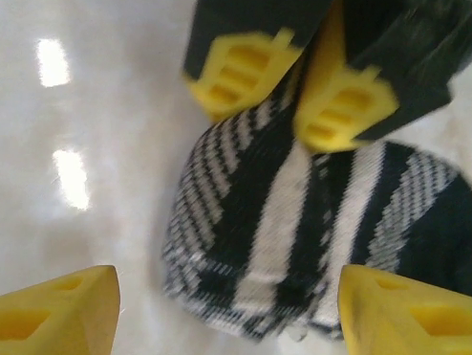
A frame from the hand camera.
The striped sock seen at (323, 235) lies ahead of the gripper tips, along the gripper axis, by 2 cm.
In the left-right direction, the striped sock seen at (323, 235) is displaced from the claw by 3 cm right.
